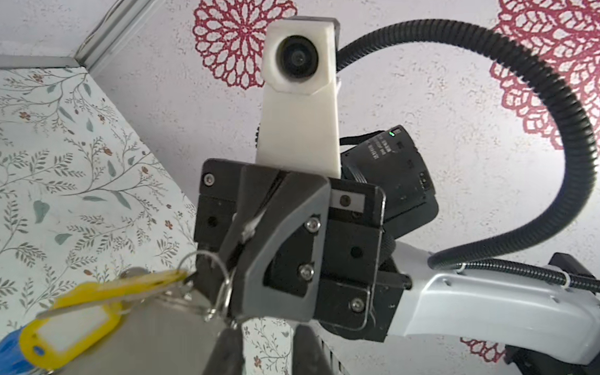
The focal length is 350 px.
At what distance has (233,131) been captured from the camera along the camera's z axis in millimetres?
703

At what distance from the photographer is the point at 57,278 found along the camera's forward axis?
1.219 feet

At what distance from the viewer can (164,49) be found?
659 mm

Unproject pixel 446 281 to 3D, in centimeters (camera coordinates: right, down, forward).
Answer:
(11.9, 7.1, 31.7)

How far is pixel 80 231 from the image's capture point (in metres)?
0.425

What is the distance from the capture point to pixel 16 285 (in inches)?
13.03

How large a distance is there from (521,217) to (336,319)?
654 mm

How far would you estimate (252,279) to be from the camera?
0.398 ft

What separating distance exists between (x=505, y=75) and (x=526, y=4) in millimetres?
112

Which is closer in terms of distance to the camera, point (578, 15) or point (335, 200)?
point (335, 200)

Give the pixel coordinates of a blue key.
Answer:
[4, 363]

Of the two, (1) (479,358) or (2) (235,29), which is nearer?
(2) (235,29)

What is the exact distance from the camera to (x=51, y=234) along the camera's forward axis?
1.273 feet

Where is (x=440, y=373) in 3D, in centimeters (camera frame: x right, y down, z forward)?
(29.0, 36.0, 82.3)

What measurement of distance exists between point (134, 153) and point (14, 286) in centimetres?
31.3

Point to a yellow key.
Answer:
(77, 323)

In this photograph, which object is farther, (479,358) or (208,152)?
(479,358)

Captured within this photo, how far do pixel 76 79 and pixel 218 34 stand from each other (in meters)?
0.266

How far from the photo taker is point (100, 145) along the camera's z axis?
1.763 feet
